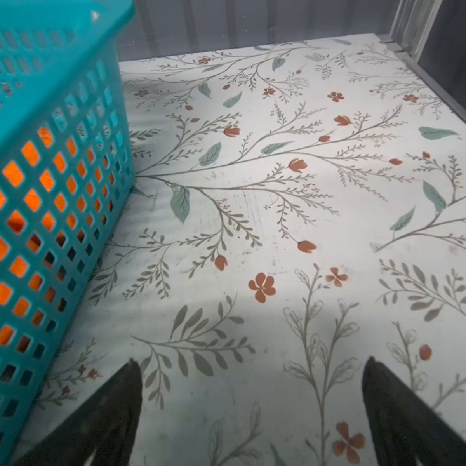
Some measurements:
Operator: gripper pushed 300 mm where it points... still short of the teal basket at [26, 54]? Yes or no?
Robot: no
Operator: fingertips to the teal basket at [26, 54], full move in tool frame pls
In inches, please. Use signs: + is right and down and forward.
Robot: [-6.8, -4.3, 6.4]
